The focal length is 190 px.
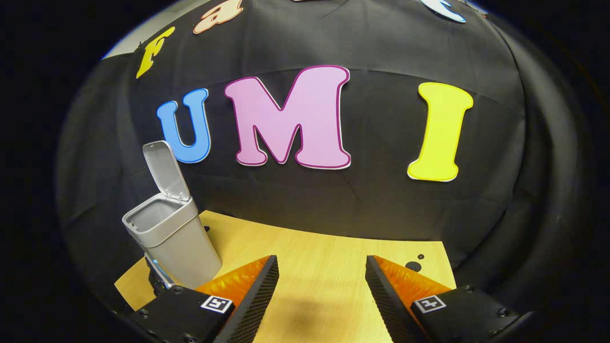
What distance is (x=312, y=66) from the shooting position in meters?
0.442

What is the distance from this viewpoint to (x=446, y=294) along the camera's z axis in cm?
5.3

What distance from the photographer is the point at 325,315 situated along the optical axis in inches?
13.42

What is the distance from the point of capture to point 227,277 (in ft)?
0.325

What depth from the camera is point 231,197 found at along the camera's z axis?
2.511ft

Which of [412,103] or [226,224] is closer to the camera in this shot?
[412,103]

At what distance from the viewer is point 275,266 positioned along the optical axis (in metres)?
0.133

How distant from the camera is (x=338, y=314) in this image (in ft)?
1.123

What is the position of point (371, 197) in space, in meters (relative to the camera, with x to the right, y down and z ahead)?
(0.216, 0.094, 0.564)

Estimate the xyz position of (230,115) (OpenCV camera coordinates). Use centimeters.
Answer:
(-26.6, -22.9, 58.8)

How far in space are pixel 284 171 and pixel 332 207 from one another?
0.217 metres

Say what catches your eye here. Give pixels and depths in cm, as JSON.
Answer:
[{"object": "desktop", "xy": [327, 261], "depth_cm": 55.0}]

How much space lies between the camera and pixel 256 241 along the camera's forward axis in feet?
2.220

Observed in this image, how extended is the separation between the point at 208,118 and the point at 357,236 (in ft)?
2.576

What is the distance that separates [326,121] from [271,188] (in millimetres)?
343

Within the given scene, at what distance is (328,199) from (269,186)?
0.220 meters

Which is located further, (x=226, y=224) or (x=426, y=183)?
(x=226, y=224)

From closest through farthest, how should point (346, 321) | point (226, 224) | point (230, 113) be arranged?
point (346, 321) < point (230, 113) < point (226, 224)
